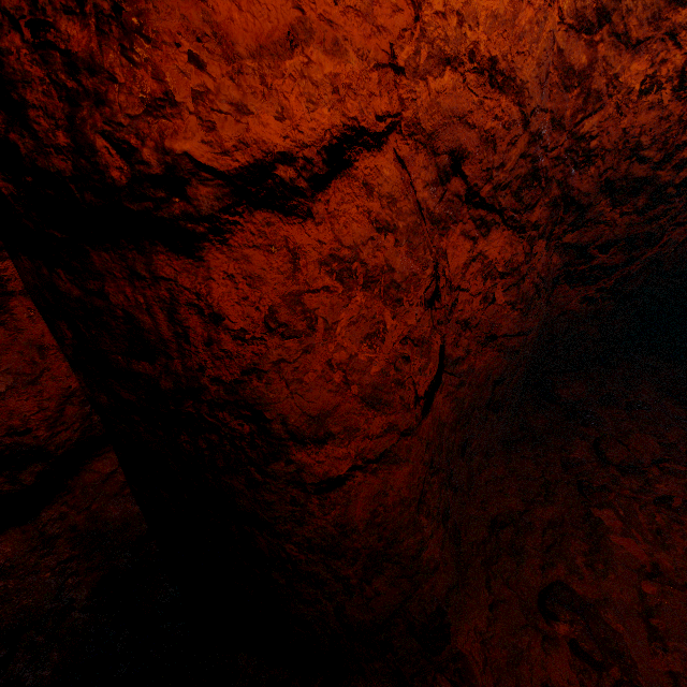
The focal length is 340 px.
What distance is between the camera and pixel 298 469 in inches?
48.7

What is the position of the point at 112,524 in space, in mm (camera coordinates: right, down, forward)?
(-952, 744, 1413)

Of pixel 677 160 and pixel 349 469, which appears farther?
pixel 677 160

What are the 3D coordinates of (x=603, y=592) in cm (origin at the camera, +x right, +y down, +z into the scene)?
(116, 111, 153)

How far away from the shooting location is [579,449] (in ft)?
7.59

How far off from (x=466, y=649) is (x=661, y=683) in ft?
2.21

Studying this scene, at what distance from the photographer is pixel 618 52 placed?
1813 mm

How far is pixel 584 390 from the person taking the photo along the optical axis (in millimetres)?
2695

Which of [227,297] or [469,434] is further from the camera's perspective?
[469,434]

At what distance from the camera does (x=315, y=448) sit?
1255mm

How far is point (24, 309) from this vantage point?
1062 millimetres

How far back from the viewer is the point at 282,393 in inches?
47.3

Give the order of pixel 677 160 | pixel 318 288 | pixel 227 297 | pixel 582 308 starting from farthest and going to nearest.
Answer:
pixel 582 308
pixel 677 160
pixel 318 288
pixel 227 297

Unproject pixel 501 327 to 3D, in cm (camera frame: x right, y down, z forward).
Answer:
(101, -10, 218)

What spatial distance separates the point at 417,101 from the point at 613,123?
1480 mm

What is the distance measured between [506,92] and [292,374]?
1.59 meters

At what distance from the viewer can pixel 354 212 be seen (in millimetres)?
1288

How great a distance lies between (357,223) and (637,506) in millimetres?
2105

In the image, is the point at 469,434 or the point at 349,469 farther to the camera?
the point at 469,434

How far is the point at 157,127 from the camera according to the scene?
91 centimetres

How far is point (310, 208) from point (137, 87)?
0.54 metres

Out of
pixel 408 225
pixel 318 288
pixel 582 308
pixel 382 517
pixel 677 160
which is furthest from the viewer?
pixel 582 308

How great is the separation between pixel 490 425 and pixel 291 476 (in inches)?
63.2
